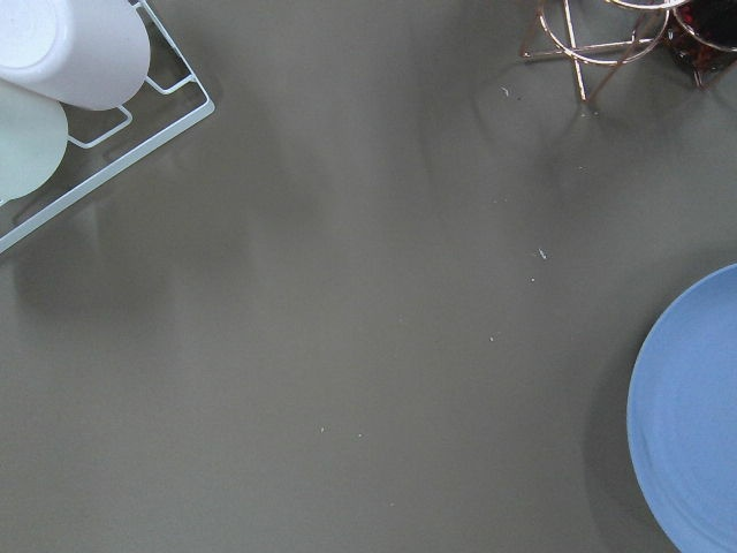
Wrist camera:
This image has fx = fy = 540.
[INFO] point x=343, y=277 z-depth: 39.9 cm
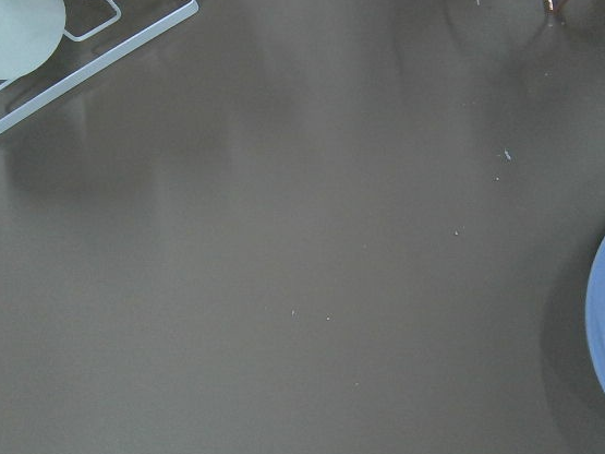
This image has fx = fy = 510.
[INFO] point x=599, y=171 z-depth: 38.2 cm
